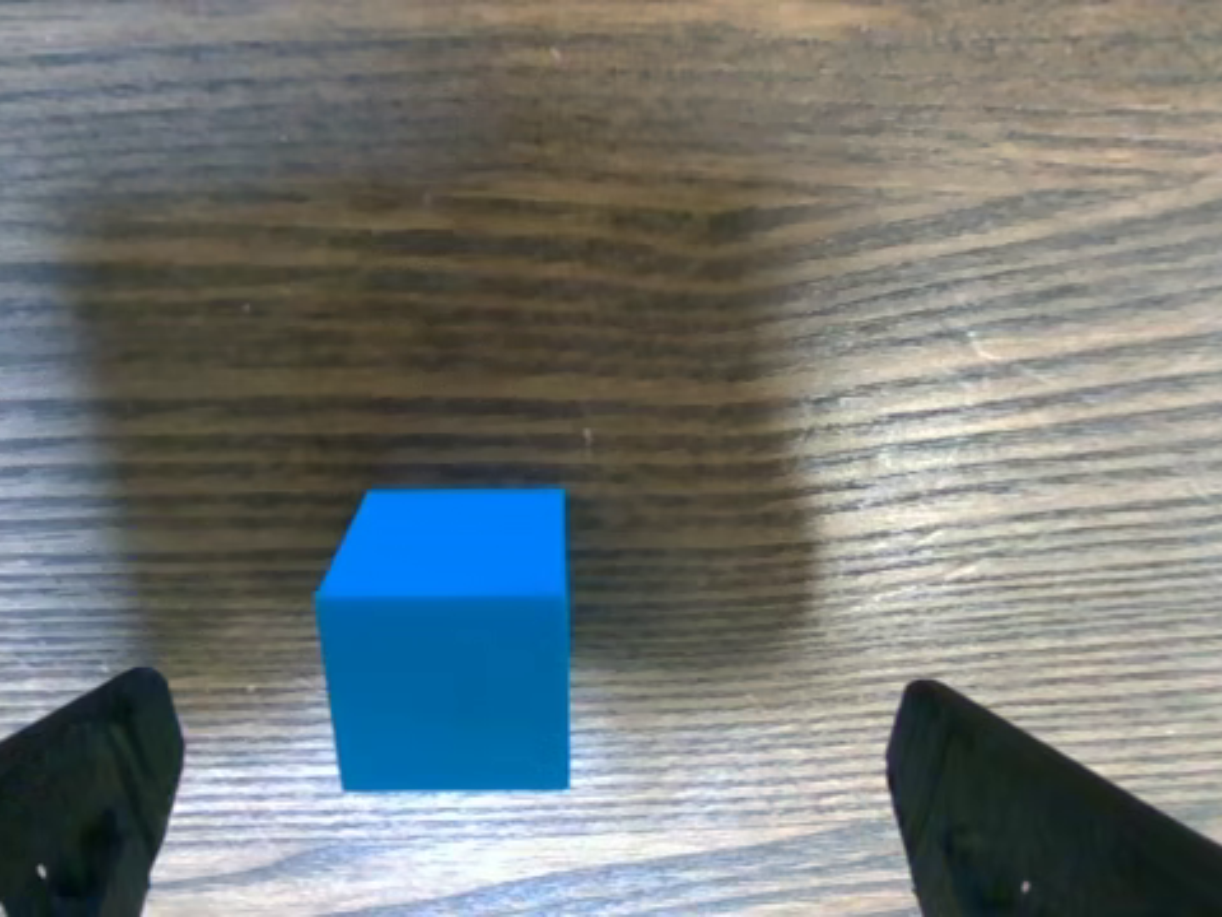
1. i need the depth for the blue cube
roughly 3.3 inches
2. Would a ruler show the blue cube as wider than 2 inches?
no
